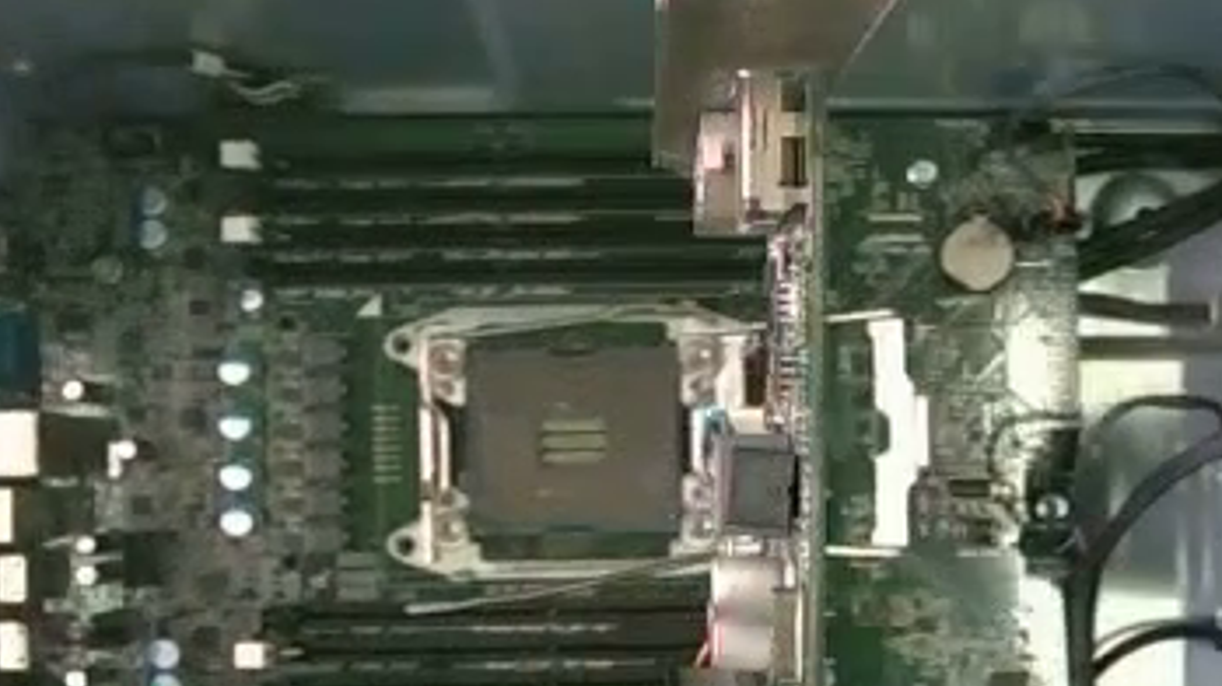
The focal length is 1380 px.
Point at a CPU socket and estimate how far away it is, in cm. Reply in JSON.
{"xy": [561, 414], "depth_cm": 38.4}
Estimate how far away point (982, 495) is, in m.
0.385
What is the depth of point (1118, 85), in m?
0.358
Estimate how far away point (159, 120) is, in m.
0.379
